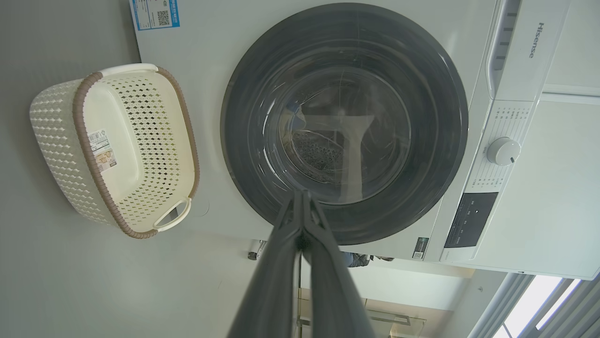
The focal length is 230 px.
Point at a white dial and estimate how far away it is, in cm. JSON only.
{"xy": [503, 151], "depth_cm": 39.1}
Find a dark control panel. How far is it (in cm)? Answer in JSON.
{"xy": [470, 219], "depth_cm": 46.4}
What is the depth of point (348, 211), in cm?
53.1
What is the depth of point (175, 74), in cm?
47.4
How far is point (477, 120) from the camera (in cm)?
39.6
